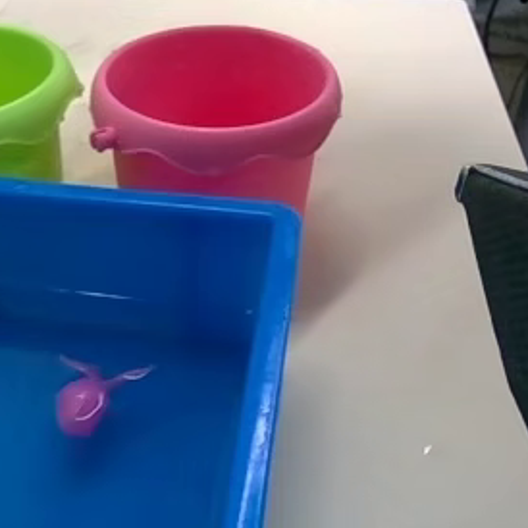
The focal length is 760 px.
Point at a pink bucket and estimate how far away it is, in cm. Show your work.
Location: (178, 130)
Edge pixels: (93, 95), (332, 127)
Apparent size = √((332 - 93)² + (127 - 95)²) = 241 px
True size ≈ 10.4 cm
Distance from the camera = focal length × true size / apparent size = 760 × 10.4 / 241 = 32.8 cm
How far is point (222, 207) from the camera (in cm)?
27.8
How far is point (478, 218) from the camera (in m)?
0.096
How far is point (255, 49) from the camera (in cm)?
37.5
